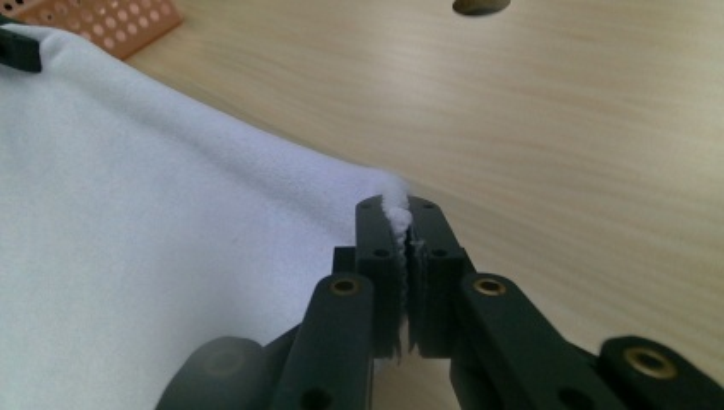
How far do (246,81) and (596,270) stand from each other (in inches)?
12.02

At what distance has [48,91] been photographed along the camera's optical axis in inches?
10.04

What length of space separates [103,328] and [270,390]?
0.174m

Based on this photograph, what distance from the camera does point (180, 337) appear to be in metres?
0.169

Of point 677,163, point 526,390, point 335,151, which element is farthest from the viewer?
point 335,151

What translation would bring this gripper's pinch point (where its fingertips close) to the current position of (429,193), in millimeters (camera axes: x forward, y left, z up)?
(102, -30, 13)

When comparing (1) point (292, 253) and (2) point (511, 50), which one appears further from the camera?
(2) point (511, 50)

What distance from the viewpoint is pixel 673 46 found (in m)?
0.240

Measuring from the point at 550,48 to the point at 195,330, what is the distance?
0.950ft

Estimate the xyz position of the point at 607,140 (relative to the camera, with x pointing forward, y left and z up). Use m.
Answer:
(0.209, -0.139, 0.036)

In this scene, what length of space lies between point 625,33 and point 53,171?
39.3cm

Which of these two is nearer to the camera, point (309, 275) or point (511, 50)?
point (309, 275)

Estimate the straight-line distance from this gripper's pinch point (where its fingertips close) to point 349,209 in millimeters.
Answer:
57

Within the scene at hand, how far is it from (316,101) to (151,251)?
0.537 ft

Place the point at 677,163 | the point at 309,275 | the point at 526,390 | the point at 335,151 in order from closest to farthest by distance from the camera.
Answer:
1. the point at 526,390
2. the point at 309,275
3. the point at 677,163
4. the point at 335,151

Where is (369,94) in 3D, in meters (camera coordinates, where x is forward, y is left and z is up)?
(0.283, -0.006, 0.083)

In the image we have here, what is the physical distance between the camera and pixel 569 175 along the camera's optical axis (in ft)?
0.658

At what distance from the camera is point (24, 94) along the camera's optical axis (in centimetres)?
25.8

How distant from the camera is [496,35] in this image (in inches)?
11.50

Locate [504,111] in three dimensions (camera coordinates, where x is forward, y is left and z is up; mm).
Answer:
(240, -93, 60)

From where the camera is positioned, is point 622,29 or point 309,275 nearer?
point 309,275

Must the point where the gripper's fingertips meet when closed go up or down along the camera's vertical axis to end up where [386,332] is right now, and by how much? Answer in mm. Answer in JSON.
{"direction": "down", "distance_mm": 20}

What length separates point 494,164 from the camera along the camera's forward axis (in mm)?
216

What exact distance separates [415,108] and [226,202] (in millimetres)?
144

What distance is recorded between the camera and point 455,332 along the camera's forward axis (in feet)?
0.252

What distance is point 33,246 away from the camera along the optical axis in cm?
21.5

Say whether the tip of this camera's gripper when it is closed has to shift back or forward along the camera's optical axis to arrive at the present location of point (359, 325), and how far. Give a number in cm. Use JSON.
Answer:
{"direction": "back", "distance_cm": 5.3}
